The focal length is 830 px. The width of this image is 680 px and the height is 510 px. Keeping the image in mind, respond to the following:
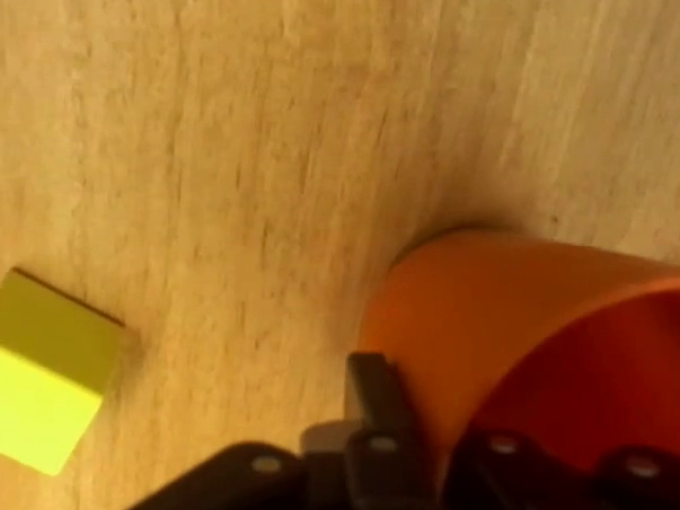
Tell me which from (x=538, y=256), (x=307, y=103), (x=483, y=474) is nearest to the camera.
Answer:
(x=483, y=474)

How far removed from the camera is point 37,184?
193 millimetres

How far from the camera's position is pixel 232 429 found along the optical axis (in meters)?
0.228

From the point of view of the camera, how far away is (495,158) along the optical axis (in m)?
0.203

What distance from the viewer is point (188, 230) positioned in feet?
0.664

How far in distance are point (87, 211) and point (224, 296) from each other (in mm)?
41

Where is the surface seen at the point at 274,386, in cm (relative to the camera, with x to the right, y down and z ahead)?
(-1.8, 3.6, 22.3)

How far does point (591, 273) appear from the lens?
146 millimetres

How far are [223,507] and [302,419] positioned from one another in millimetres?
124

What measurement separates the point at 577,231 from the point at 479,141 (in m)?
0.035

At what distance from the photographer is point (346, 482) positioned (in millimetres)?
118

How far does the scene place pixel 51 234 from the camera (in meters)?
0.199

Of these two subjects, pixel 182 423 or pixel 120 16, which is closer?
pixel 120 16

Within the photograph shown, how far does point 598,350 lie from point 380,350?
60 millimetres

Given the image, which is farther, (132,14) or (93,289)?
(93,289)

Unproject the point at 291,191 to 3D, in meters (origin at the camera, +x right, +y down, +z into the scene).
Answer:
(-0.012, -0.015, 0.201)

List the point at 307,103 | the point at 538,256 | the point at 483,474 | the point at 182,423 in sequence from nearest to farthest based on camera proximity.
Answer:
the point at 483,474 < the point at 538,256 < the point at 307,103 < the point at 182,423

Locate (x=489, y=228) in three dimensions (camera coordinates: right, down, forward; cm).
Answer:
(3.6, -0.6, 21.0)

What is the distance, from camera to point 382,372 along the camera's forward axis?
0.156 meters

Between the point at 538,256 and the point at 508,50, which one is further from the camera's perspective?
the point at 508,50

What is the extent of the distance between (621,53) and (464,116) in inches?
1.42

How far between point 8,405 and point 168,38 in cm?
9.2

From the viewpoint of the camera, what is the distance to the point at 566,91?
19.8 centimetres
